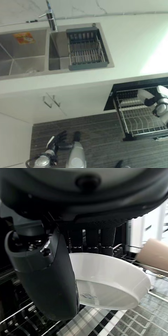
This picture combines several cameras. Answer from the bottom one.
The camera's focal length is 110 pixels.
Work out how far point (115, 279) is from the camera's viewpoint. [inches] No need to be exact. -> 4 in
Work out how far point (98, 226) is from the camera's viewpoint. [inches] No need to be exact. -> 3 in
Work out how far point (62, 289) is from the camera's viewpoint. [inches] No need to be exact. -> 3 in
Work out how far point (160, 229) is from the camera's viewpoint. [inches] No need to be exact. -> 21 in
